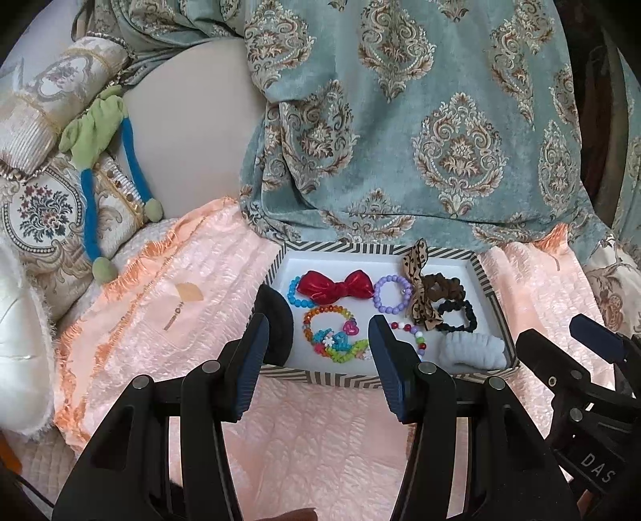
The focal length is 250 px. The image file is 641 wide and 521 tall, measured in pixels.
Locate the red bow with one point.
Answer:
(335,285)

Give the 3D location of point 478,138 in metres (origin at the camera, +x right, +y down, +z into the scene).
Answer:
(0.333, -0.258, 0.381)

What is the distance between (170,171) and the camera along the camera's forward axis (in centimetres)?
59.7

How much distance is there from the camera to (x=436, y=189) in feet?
1.439

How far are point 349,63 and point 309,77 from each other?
8.6 centimetres

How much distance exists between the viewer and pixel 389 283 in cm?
37.0

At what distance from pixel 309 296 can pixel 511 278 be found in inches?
13.46

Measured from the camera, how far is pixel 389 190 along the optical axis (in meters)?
0.467

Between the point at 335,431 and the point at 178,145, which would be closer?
the point at 335,431

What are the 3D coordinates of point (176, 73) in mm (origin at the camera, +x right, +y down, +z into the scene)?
(-382, -515, 442)

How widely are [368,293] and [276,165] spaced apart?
310 mm

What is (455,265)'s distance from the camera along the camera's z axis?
1.256ft

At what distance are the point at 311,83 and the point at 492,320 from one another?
0.518 meters

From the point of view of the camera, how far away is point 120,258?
0.502 m

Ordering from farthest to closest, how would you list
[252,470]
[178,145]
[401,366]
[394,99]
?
[178,145]
[394,99]
[252,470]
[401,366]

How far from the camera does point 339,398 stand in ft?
0.779

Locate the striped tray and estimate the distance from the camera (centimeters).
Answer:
[385, 249], 39.2 centimeters

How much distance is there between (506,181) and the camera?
0.390 metres

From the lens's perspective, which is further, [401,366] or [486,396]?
[401,366]
